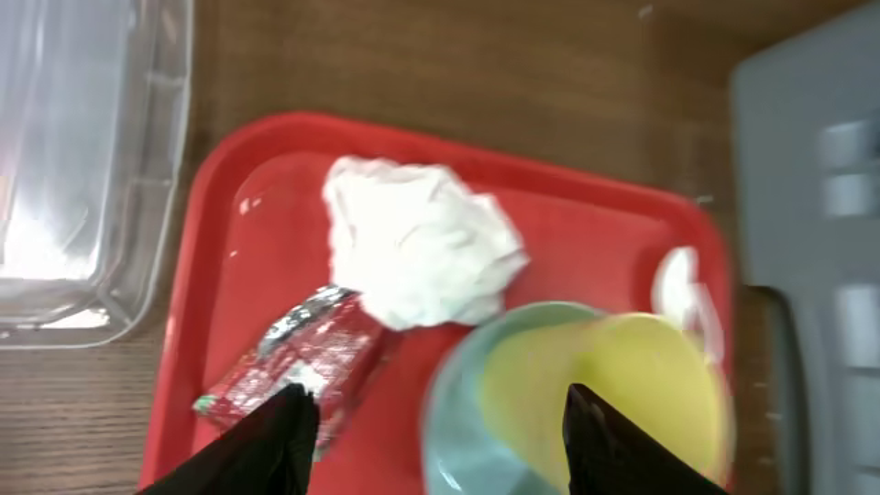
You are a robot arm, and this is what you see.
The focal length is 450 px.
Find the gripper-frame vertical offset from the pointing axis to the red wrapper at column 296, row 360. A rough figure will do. down: 6 cm
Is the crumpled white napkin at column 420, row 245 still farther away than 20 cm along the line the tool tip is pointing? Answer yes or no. no
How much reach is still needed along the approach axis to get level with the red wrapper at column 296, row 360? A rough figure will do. 9 cm
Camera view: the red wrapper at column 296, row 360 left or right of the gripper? left
